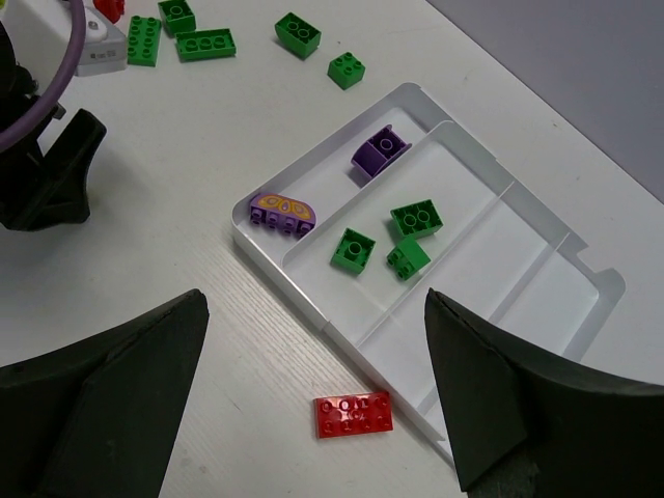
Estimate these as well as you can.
How broad is the flat red lego?
=> Roughly 1.2 in.
Please, the length of the flat red lego?
=> Roughly 2.6 in.
Range to the white tray?
=> Roughly 17.0 in.
